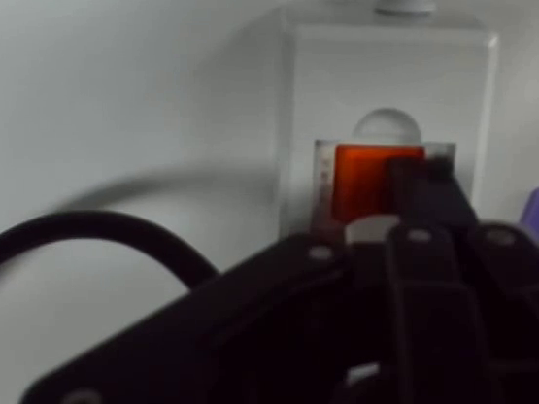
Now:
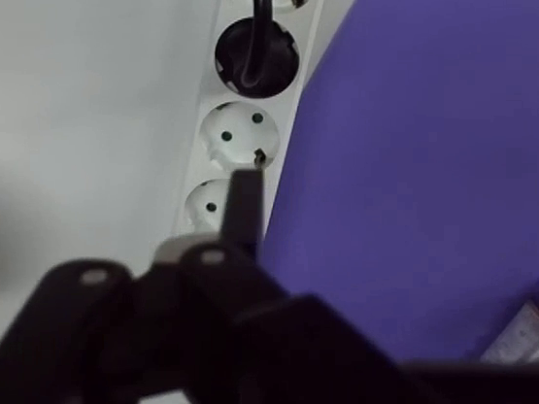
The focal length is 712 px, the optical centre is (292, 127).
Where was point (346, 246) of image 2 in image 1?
out of view
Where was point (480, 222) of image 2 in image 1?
out of view
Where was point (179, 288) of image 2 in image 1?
on the gripper
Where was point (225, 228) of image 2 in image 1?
on the gripper
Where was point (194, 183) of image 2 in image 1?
out of view
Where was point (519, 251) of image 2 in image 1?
out of view
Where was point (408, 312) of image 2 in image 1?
out of view
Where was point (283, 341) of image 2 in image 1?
on the gripper
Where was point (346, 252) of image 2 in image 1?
out of view
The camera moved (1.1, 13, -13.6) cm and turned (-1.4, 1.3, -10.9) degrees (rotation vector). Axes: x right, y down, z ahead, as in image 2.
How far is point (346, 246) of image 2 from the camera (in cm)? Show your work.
Match in image 1: out of view, so can't triangulate
Estimated depth ≈ 41.3 cm
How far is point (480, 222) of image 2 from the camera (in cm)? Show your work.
Match in image 1: out of view, so can't triangulate
Estimated depth ≈ 40.7 cm
